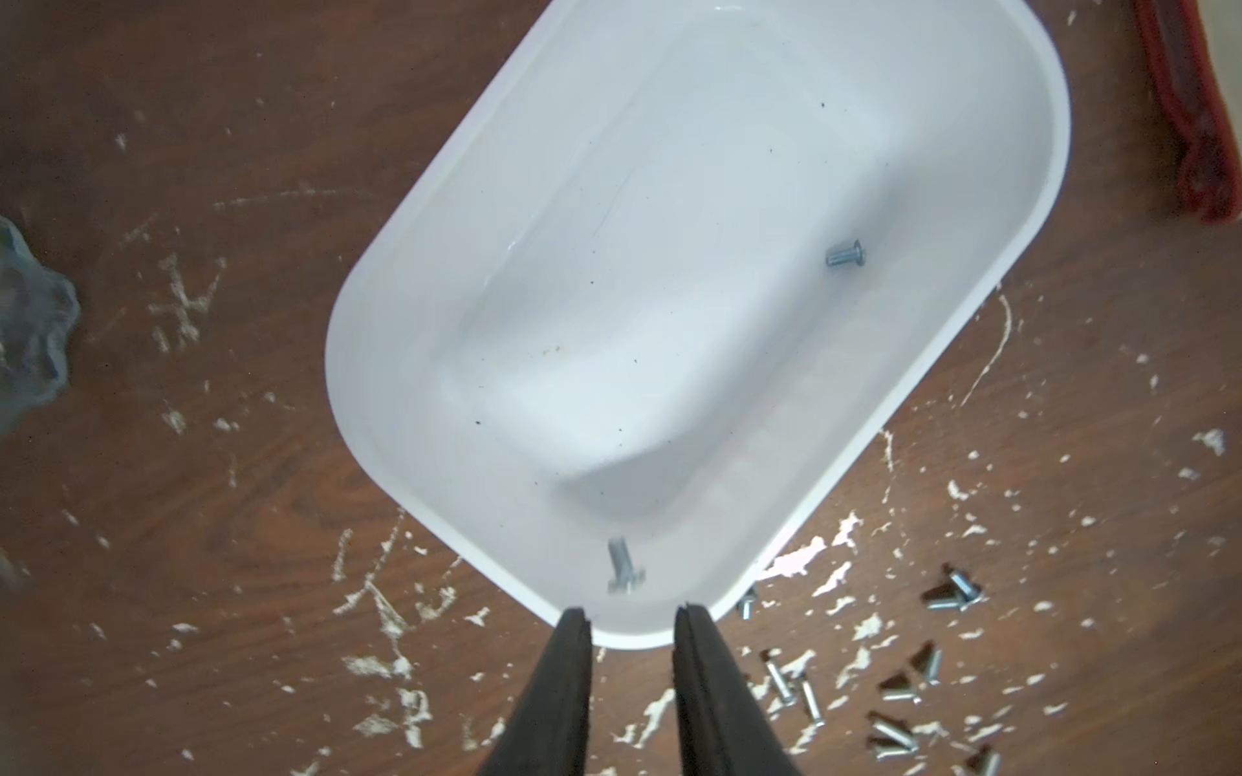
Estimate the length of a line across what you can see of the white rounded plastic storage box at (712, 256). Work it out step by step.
Physical size ≈ 16.0 cm
Edge pixels: (493, 80), (898, 405)
Size in the image = √((898 - 493)² + (405 - 80)²) = 519 px
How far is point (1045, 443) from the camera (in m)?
0.218
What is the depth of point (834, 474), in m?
0.146
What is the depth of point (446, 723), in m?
0.217
